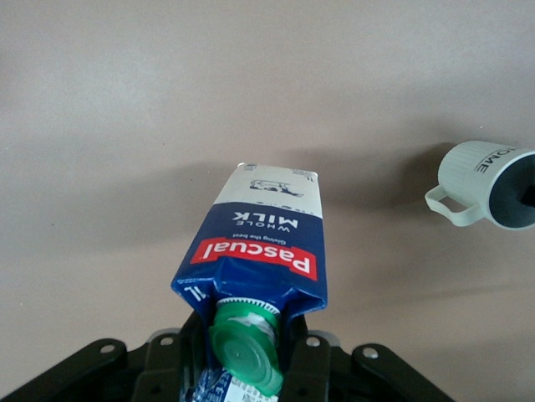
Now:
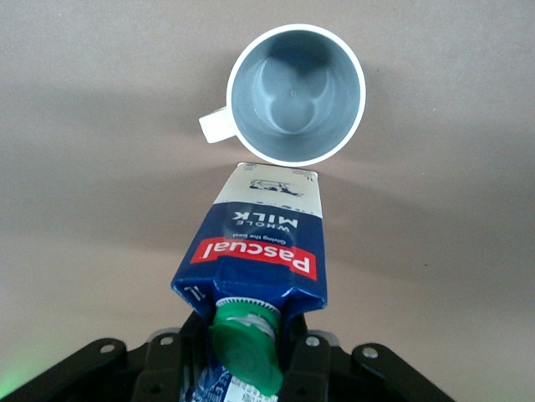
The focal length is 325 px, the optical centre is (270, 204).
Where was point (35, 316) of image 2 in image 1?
hidden
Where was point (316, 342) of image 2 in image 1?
on the gripper
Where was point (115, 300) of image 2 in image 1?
[339, 329]
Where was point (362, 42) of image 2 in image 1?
[506, 128]
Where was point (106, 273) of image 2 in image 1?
[334, 311]
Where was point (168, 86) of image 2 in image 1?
[382, 180]
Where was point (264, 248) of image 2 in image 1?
moved
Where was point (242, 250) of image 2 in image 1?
moved
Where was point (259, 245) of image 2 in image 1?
moved
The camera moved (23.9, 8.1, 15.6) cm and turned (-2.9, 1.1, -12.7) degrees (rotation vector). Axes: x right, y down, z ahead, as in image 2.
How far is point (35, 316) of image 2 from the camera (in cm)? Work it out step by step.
Match in image 1: hidden, so can't triangulate
Depth ≈ 39.4 cm
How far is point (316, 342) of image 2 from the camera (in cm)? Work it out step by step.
Match in image 1: it moves with the camera, so can't triangulate
Depth ≈ 11.6 cm
